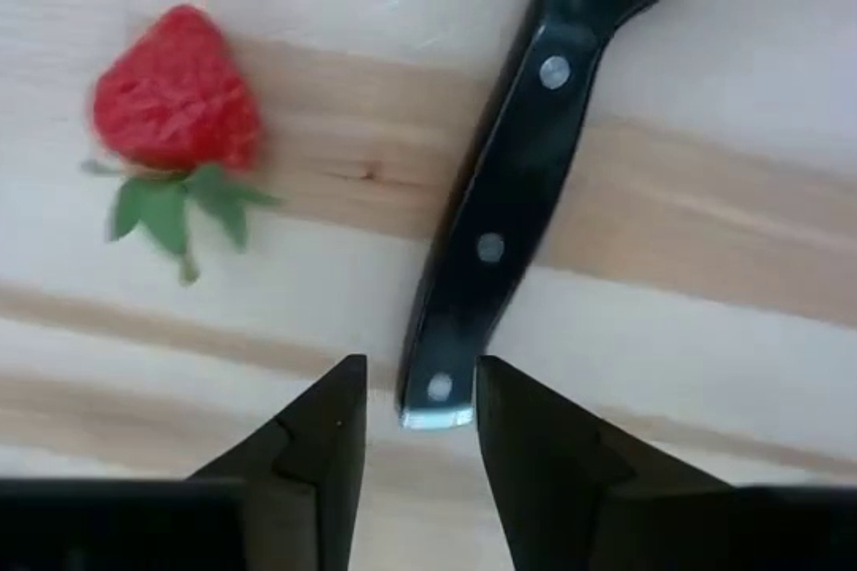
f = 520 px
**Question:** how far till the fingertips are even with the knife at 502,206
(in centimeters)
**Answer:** 1.5

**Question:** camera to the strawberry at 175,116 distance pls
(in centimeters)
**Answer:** 9.4

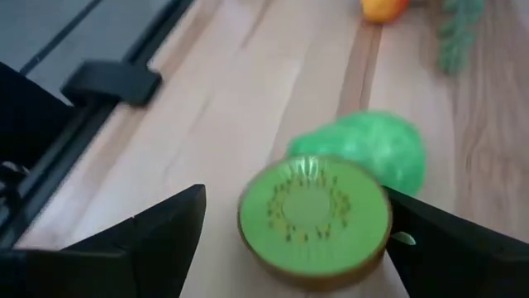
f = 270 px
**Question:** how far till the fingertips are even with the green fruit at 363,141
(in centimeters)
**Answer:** 0.9

